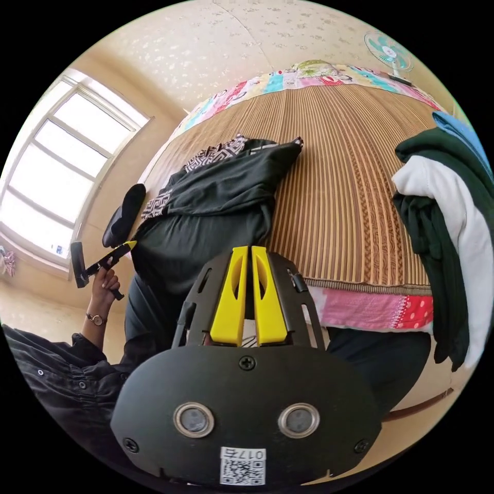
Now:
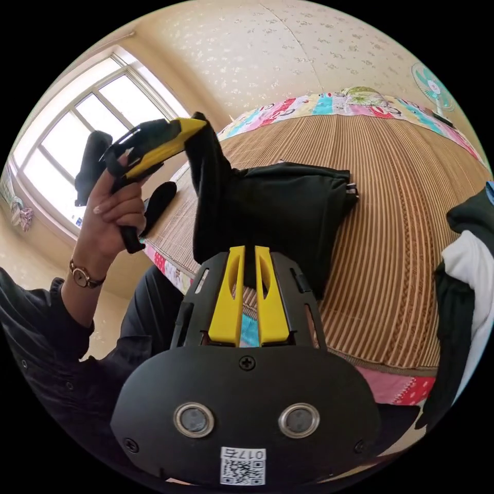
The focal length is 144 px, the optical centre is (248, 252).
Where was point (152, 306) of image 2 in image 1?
[147, 302]
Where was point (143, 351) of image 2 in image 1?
[149, 348]
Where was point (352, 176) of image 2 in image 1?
[303, 140]
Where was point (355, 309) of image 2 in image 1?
[321, 241]
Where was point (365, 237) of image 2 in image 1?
[318, 183]
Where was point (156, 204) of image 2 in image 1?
[129, 208]
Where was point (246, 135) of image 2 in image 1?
[203, 124]
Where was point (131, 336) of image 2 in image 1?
[135, 337]
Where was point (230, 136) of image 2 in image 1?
[187, 128]
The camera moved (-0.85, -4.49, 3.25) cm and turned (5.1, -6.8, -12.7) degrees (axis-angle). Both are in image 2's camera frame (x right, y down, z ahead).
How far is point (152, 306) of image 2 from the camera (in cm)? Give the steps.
Same point in image 1: (147, 302)
Lens distortion: too large to triangulate
Estimated depth ~ 37.1 cm
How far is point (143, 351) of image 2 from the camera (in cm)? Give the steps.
Same point in image 1: (149, 348)
Lens distortion: too large to triangulate
Estimated depth ~ 28.7 cm
